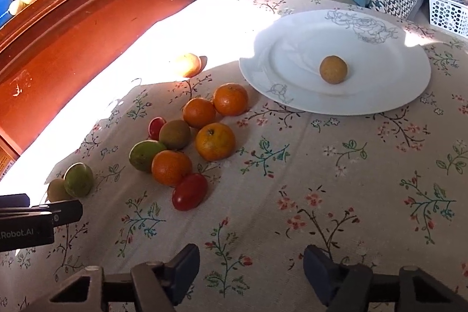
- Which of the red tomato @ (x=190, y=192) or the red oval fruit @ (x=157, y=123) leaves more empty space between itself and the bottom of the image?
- the red oval fruit
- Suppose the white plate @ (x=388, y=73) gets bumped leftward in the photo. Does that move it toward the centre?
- yes
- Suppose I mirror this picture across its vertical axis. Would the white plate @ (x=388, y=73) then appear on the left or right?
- left
